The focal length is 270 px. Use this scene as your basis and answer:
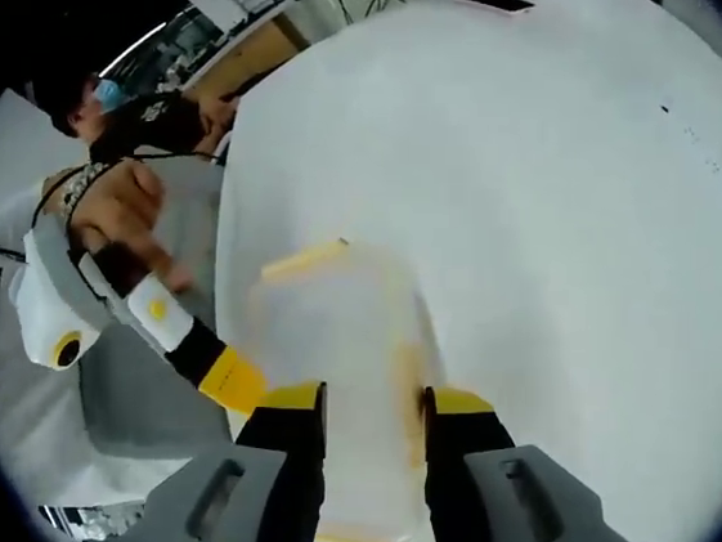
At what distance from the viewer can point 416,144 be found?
0.765 feet

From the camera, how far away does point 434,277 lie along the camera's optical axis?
7.63 inches

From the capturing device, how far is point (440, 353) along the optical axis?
17.6 cm

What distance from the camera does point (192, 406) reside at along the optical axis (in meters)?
0.243

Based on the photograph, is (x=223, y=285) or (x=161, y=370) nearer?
(x=161, y=370)

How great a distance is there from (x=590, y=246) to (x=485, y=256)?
0.272 ft

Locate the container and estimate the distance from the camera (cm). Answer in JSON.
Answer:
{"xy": [335, 327], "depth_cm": 22.0}

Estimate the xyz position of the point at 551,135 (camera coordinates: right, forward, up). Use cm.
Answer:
(16.6, 17.4, 11.8)

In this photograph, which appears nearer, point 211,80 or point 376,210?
point 376,210

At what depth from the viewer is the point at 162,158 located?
333 mm

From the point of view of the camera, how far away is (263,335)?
255mm

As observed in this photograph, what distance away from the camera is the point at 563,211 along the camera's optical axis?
15.9 cm

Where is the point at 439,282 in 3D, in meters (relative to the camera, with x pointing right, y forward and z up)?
(0.057, 0.191, -0.008)

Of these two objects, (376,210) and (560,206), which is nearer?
(560,206)

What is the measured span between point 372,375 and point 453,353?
62 millimetres

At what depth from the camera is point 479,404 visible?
0.258 ft

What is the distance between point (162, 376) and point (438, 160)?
0.365 meters

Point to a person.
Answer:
[142, 121]

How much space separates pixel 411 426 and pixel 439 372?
0.045 metres
